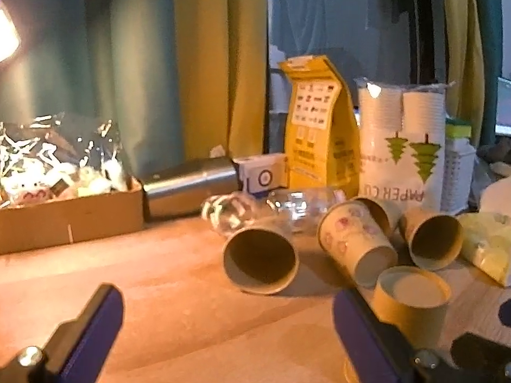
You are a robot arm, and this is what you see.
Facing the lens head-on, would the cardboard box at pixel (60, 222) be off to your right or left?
Right
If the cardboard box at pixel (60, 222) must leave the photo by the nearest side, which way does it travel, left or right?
Left
